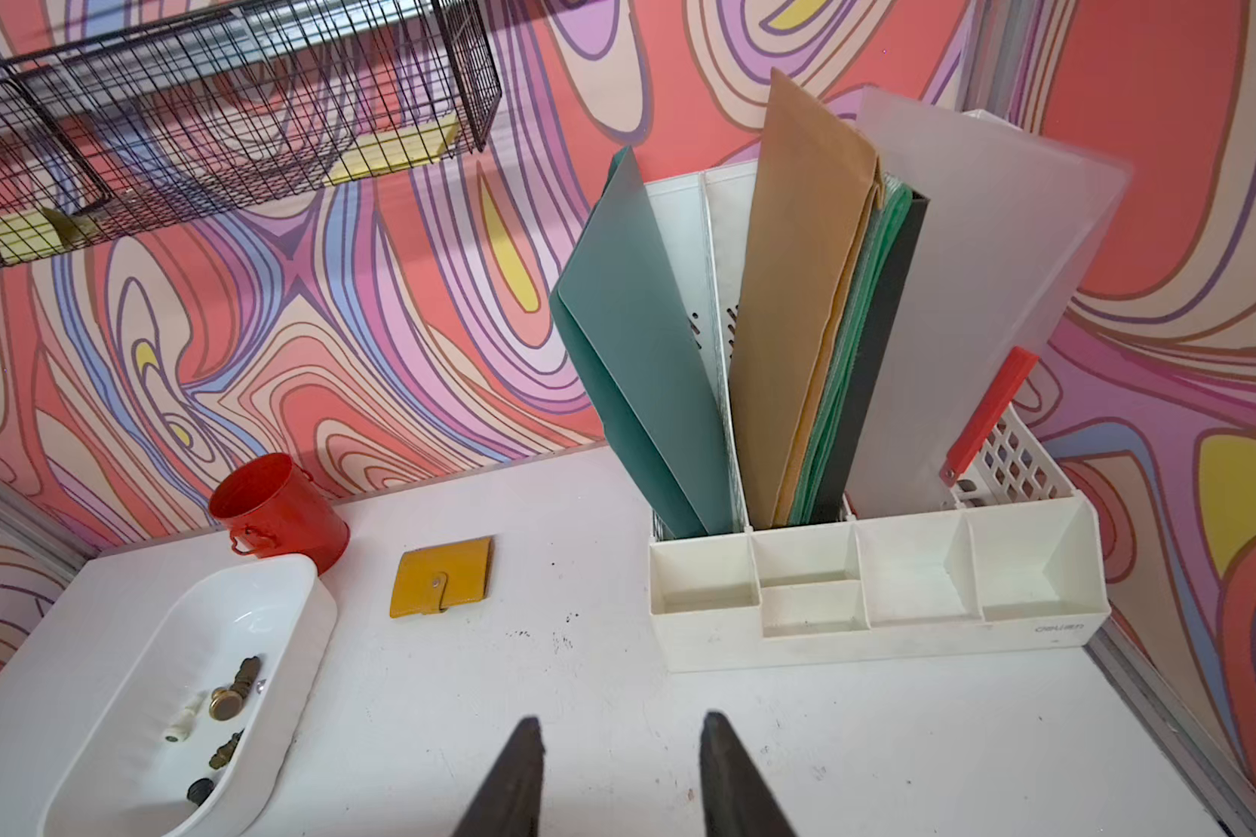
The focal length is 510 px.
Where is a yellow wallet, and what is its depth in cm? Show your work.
Location: (440, 579)
Edges: (393, 587), (488, 569)
Apparent size = √((488 - 393)² + (587 - 569)²) = 97 px
Actual size ≈ 10.8 cm
Depth = focal length · actual size / apparent size = 510 · 10.8 / 97 = 56.8 cm
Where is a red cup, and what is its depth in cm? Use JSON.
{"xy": [269, 504], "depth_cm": 54.8}
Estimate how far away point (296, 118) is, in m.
0.456
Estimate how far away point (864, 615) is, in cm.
40.4
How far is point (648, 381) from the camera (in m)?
0.401
